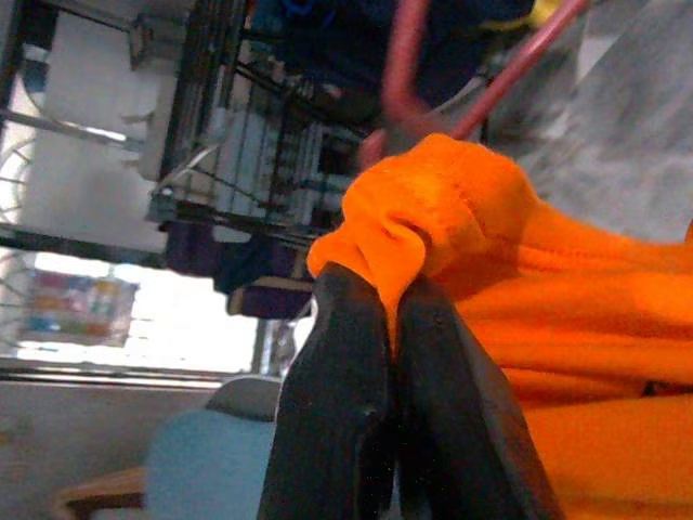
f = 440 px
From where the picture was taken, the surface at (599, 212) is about 940 mm away.
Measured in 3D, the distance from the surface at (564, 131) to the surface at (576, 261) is 1100 mm.
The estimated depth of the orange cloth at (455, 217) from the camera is 86 mm.
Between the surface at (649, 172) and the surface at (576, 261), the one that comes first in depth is the surface at (576, 261).
